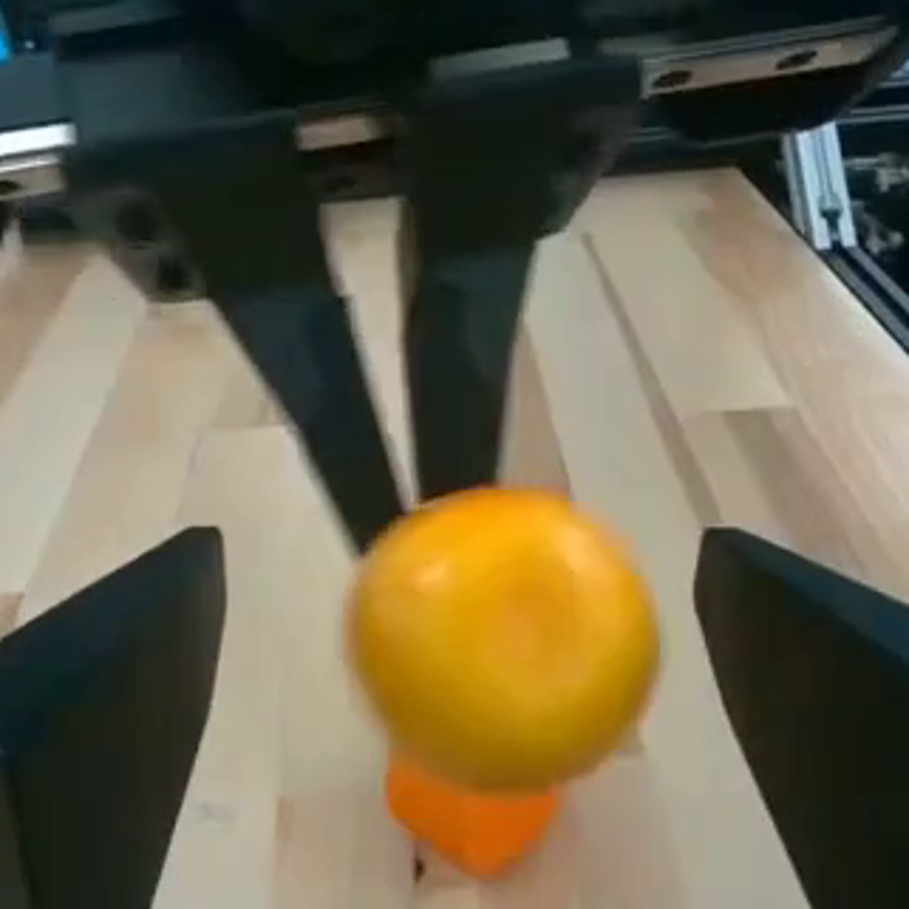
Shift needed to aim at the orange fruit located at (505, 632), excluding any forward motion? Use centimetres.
0.3 cm right / 0.5 cm down.
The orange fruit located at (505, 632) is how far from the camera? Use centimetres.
10.6 cm.
